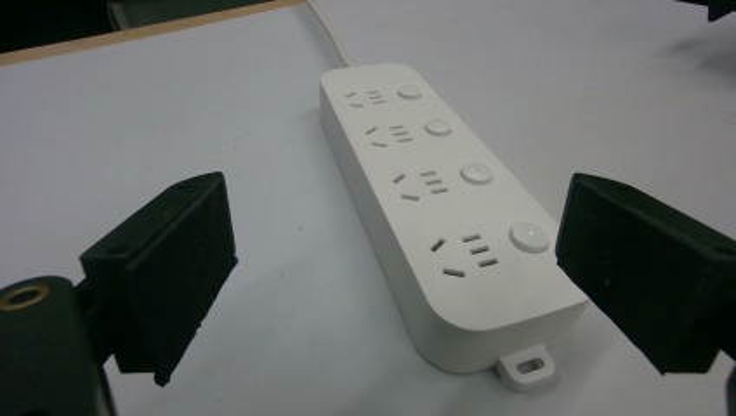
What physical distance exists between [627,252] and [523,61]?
1.098 feet

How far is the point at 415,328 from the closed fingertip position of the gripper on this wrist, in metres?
0.06

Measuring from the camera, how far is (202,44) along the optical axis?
38.4 centimetres

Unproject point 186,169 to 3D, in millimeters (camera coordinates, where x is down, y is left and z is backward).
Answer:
(-24, 111, -229)

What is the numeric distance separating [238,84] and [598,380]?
312 mm

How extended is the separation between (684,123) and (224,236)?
0.34m

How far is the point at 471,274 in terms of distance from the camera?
0.449ft

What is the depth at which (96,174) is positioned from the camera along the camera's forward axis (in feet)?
0.74

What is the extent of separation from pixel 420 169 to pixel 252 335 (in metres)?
0.10

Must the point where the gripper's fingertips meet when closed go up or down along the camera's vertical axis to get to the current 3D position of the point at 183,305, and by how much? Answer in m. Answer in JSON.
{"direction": "down", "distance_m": 0.017}

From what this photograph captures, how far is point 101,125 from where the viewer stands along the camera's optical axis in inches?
10.49

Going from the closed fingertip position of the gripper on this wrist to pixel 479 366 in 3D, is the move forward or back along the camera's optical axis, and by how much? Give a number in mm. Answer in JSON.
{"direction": "forward", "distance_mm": 26}

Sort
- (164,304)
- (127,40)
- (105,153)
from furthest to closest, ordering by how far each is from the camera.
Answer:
(127,40)
(105,153)
(164,304)

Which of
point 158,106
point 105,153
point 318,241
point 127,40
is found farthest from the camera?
point 127,40

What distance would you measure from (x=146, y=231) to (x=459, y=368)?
115 millimetres

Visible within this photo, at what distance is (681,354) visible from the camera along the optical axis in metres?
0.07

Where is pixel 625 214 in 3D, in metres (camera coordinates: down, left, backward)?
(0.001, -0.052, -0.076)

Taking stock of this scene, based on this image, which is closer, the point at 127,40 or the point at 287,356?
the point at 287,356

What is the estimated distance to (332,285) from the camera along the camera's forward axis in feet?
0.55

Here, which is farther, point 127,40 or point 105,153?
point 127,40

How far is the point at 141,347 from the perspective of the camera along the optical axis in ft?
0.21

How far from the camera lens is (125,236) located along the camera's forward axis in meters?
0.07

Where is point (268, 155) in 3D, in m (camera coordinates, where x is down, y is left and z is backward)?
(-0.034, 0.064, -0.241)

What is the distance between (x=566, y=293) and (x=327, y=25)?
340mm

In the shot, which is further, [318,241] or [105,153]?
[105,153]

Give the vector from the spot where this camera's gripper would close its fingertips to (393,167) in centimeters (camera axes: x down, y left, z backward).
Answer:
(-2.2, -0.2, -7.1)

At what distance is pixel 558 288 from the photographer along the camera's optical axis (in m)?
0.13
